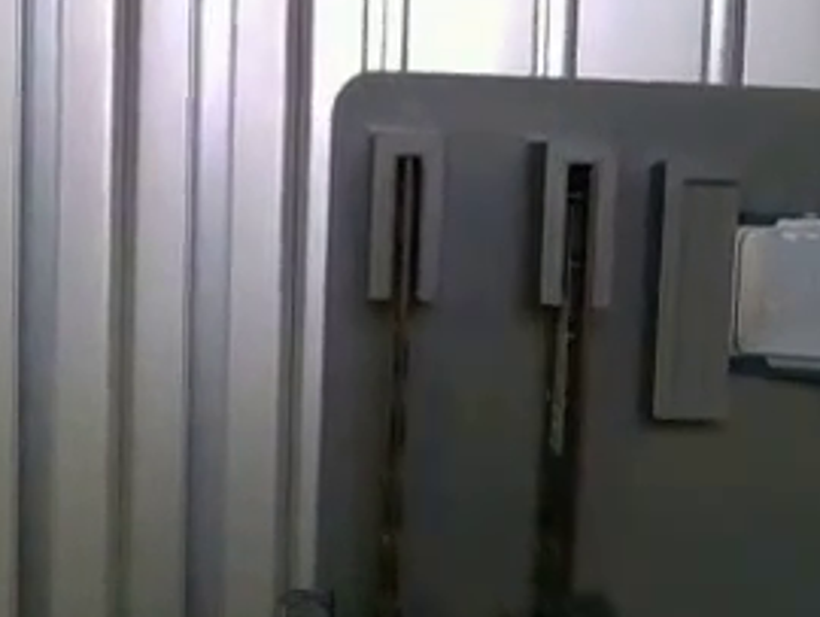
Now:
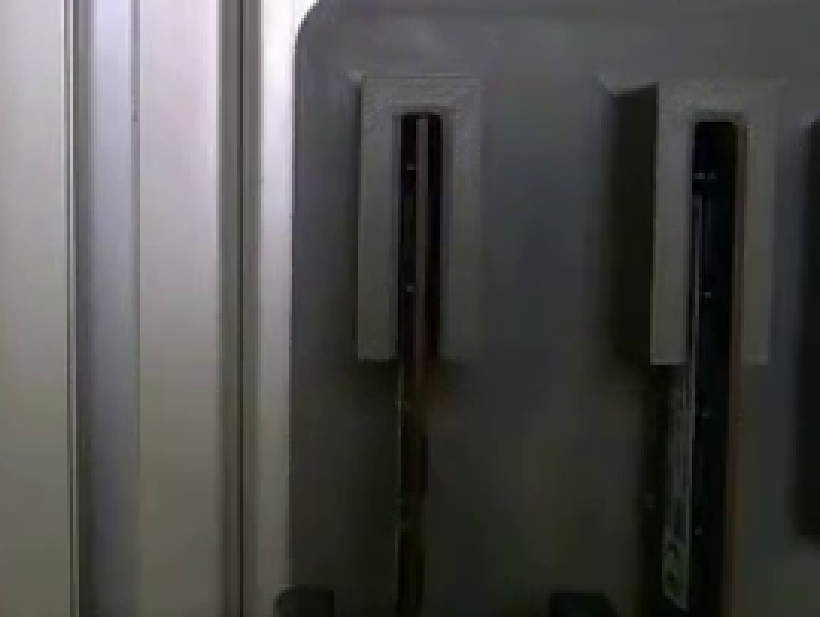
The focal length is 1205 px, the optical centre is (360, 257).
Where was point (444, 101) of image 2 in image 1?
[423, 148]
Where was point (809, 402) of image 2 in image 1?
[646, 336]
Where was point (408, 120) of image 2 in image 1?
[401, 159]
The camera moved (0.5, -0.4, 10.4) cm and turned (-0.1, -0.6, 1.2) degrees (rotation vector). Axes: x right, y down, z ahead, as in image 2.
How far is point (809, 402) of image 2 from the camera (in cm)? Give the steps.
Match in image 1: (646, 336)
Lens distortion: small
Corrected for the turn = (646, 336) rotated by (0.1, 0.6, -1.2) degrees = (661, 328)
Parallax in x = 661 - 809 = -148 px
Pixels from centre = 661 - 360 = 301 px
Depth = (focal length * move right - pixels from centre * move ahead) / parallax = (1205 * 0.5 - 301 * 10.4) / (-148) = (602.5 - 3130.4) / (-148) = -2527.9 / (-148) = 17.1 cm
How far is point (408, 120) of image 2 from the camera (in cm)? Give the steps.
Match in image 1: (401, 159)
Lens distortion: small
Corrected for the turn = (401, 159) rotated by (0.1, 0.6, -1.2) degrees = (412, 156)
Parallax in y = 156 - 120 = 36 px
Pixels from centre = 156 - 257 = -101 px
Depth = (focal length * move down - pixels from centre * move ahead) / parallax = (1205 * (-0.4) - (-101) * 10.4) / 36 = (-482 - (-1050.4)) / 36 = 568.4 / 36 = 15.8 cm
